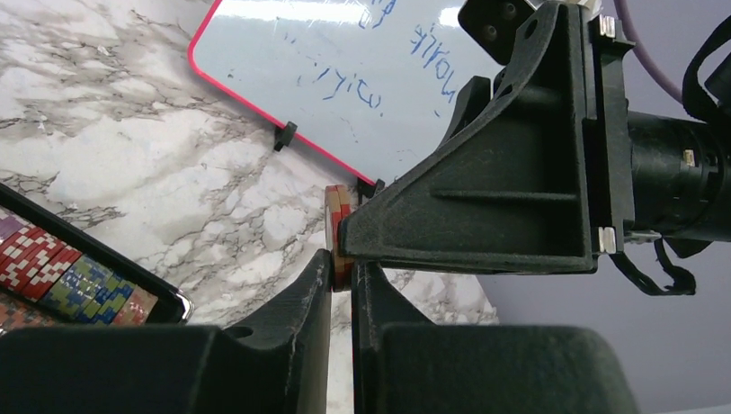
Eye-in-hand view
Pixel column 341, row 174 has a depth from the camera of 23.1 in.
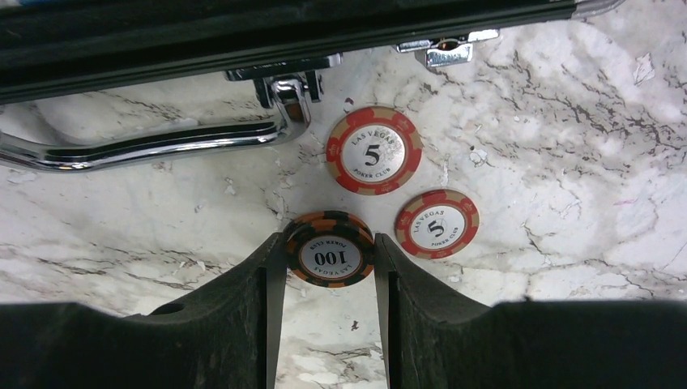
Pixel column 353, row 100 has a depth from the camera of 5.4 in.
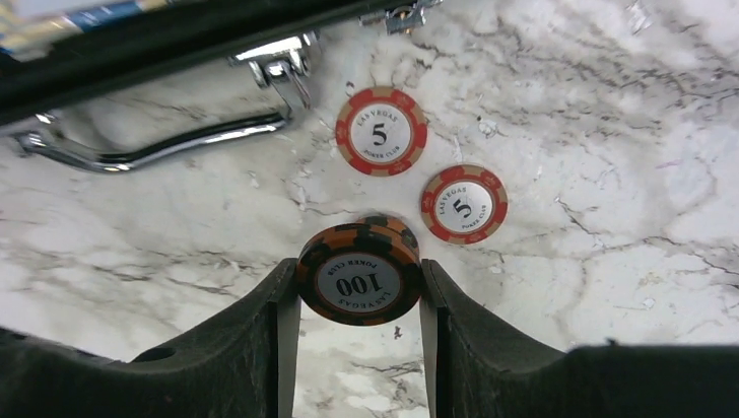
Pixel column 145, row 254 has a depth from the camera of 9.1 in.
